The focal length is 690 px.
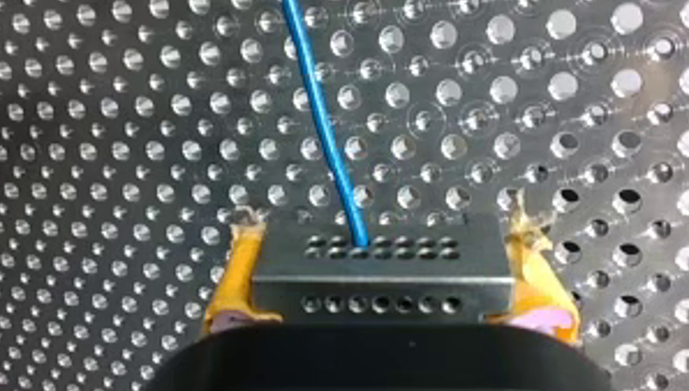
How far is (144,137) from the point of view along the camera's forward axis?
0.318 meters

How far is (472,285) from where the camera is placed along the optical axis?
0.114m

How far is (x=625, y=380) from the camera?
0.842 ft

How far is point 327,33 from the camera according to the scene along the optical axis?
262mm

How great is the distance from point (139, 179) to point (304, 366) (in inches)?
10.42

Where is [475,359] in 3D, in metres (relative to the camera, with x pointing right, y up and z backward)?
(0.015, -0.019, -0.080)

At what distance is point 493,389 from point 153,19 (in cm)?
25.6

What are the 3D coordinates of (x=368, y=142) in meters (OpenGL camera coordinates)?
(0.010, 0.021, -0.270)

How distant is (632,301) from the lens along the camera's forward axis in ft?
0.816

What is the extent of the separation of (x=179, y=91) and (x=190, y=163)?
3.2 cm

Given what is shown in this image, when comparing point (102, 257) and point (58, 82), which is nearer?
point (58, 82)

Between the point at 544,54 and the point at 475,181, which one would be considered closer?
the point at 544,54

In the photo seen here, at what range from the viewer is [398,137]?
264 millimetres

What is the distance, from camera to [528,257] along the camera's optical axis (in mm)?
124

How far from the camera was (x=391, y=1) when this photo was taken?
9.73 inches

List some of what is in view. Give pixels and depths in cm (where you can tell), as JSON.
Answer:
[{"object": "connector", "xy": [378, 274], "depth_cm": 11.6}, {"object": "blue cable", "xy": [313, 100]}]

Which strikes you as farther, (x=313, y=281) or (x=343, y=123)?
(x=343, y=123)

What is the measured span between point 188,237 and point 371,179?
0.334ft
